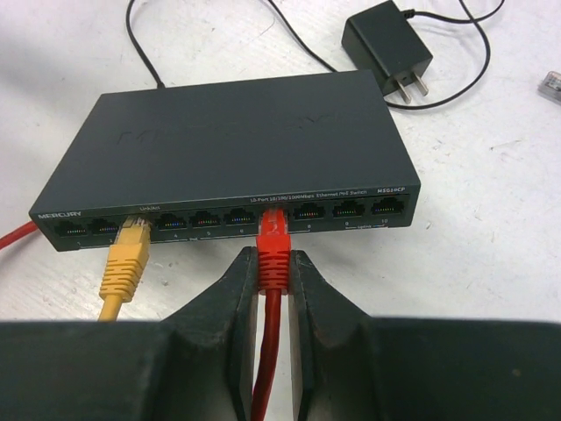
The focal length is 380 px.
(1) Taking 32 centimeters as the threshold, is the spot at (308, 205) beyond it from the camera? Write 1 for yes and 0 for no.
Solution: 0
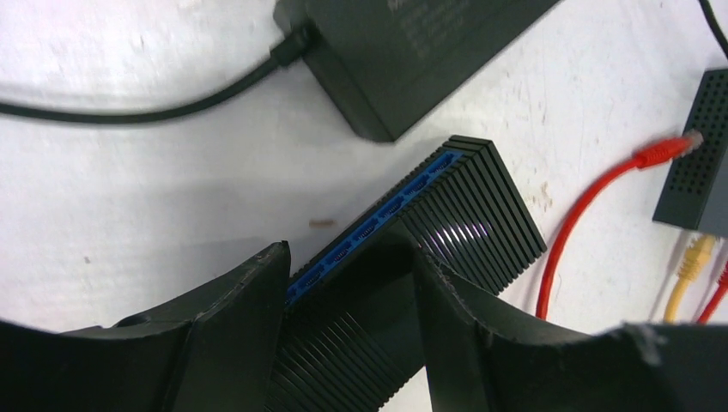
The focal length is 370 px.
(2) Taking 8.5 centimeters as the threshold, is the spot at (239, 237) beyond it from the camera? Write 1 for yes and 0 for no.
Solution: 1
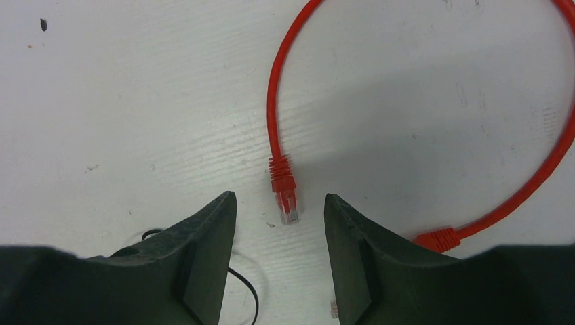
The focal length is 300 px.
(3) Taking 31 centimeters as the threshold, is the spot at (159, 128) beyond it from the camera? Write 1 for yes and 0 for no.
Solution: 0
